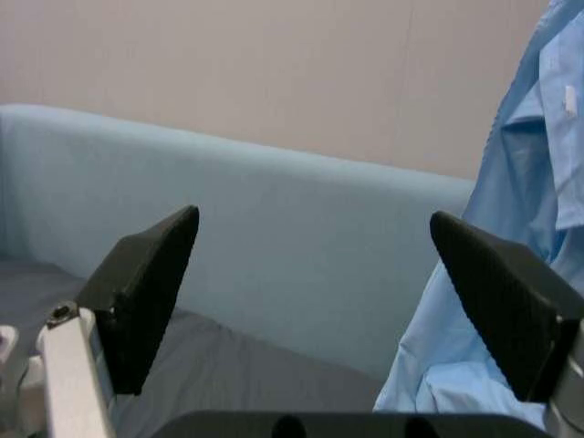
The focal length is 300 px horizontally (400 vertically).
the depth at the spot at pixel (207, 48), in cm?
55.1 cm

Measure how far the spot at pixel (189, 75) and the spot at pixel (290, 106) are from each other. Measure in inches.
8.0 in

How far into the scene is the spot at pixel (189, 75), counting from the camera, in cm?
56.4 cm

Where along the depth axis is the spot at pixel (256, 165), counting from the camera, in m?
0.450 m

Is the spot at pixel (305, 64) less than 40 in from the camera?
yes

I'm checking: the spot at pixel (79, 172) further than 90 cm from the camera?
no

